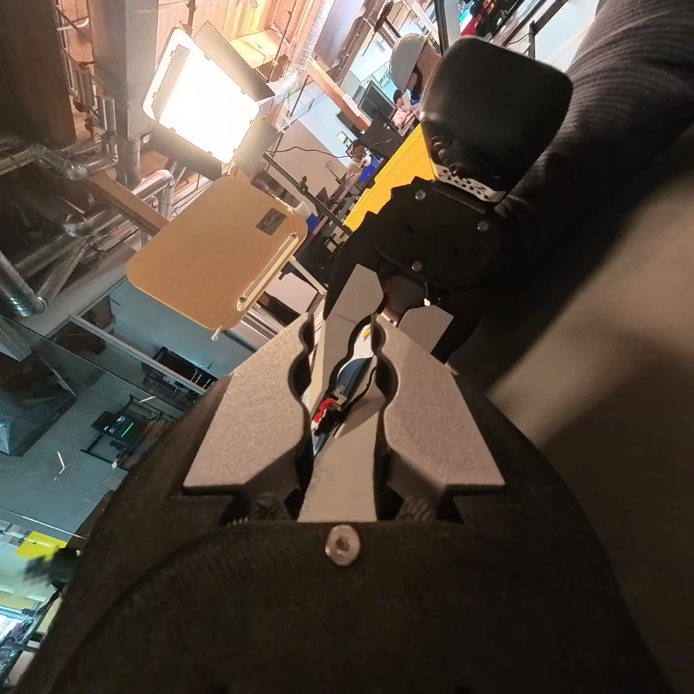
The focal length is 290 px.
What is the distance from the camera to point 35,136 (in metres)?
2.34

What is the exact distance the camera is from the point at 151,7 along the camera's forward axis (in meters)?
2.05

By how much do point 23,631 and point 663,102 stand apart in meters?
6.13

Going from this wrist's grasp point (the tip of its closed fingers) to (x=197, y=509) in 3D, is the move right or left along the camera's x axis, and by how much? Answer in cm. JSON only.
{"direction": "left", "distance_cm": 3.0}

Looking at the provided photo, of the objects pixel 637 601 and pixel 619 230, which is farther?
pixel 619 230

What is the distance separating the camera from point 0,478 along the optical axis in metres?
3.98

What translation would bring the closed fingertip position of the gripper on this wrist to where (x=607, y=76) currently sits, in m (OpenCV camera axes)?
(0.157, -0.148, 0.024)

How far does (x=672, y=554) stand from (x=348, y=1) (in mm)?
7125

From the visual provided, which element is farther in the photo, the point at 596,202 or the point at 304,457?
the point at 596,202

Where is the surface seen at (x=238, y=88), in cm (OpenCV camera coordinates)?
(-31.1, -73.9, 83.3)

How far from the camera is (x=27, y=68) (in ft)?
6.52

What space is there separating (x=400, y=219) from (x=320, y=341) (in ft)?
0.28

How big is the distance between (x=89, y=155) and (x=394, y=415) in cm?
379.4

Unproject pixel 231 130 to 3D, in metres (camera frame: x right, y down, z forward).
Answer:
(-0.360, -0.677, 0.911)

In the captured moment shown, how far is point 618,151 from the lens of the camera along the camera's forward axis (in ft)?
0.59

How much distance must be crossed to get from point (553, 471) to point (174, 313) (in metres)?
4.81

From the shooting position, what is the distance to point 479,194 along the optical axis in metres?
0.15

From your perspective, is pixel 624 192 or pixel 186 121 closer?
pixel 624 192

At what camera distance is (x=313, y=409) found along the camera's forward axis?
18.3cm

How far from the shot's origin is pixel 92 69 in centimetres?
228.2

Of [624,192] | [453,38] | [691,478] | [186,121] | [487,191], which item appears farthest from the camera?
[453,38]

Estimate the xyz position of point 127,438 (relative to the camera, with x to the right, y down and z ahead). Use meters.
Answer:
(-3.580, 1.500, 4.747)

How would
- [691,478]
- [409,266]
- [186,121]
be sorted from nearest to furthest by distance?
[691,478] → [409,266] → [186,121]

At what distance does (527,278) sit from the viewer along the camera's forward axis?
0.21 m

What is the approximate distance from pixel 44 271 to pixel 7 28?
6.199ft

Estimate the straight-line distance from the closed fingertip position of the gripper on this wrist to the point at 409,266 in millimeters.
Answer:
51

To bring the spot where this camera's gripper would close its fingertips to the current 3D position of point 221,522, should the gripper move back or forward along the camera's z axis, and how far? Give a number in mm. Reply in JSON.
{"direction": "back", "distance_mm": 95}
